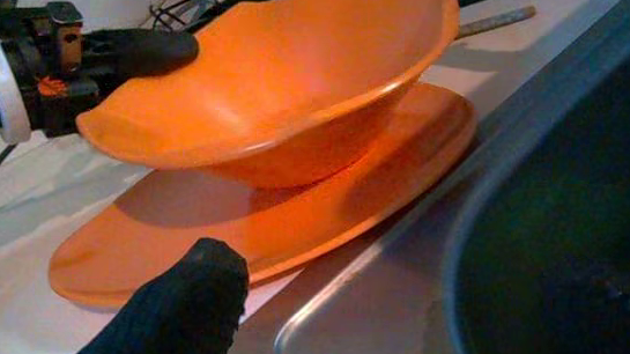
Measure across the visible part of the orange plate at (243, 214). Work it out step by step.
Real span ≈ 23.5 cm
Edge pixels: (50, 278), (470, 139)
Apparent span = √((470 − 50)² + (278 − 139)²) = 442 px
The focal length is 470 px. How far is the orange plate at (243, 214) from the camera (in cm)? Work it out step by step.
Distance = focal length × real span / apparent span = 470 × 23.5 / 442 = 25.0 cm
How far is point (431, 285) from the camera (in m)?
0.160
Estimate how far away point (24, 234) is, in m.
0.386
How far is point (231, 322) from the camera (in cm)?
9.3
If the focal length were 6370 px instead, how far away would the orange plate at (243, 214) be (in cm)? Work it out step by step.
Distance = focal length × real span / apparent span = 6370 × 23.5 / 442 = 338.7 cm
